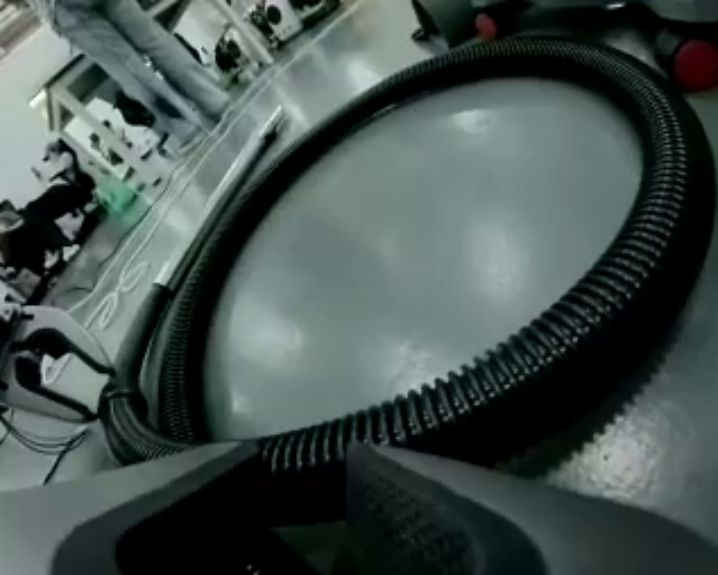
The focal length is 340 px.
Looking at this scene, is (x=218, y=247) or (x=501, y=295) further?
(x=218, y=247)

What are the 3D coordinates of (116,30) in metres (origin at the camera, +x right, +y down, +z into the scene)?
(-1.046, -1.182, 1.078)

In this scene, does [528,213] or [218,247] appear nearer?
[528,213]

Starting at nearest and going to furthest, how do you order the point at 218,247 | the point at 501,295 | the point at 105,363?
the point at 501,295 → the point at 105,363 → the point at 218,247

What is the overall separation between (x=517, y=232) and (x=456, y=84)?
10.68 inches

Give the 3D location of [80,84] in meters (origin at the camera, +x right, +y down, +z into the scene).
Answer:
(-1.496, -1.143, 1.335)

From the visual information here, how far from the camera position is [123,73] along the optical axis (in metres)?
1.16

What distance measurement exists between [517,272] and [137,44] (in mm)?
1835

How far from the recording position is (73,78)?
1.16 m

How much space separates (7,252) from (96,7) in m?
2.76

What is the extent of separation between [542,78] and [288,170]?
0.33 meters

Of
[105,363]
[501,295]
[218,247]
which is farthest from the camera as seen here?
[218,247]

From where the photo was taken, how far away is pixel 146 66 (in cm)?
119.9

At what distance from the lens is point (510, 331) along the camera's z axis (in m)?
0.18

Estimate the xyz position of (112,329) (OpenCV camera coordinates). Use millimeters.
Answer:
(-467, 84, 549)

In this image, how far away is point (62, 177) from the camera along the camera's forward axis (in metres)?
2.60

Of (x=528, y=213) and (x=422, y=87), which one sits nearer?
(x=528, y=213)

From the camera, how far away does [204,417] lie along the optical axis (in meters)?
0.26

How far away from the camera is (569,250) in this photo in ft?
0.62

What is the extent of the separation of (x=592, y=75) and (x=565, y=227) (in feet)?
0.56

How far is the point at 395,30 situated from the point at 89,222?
3787 millimetres

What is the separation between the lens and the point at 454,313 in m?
0.21

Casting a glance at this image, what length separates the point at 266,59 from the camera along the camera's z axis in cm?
196.3
